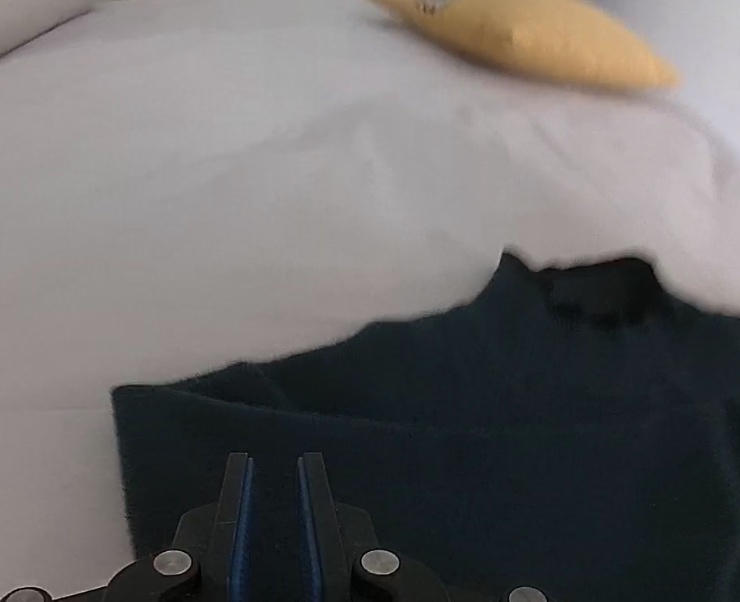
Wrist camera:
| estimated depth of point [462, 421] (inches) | 7.7 |
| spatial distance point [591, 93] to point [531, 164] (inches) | 16.2 |
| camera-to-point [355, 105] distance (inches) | 18.0 |
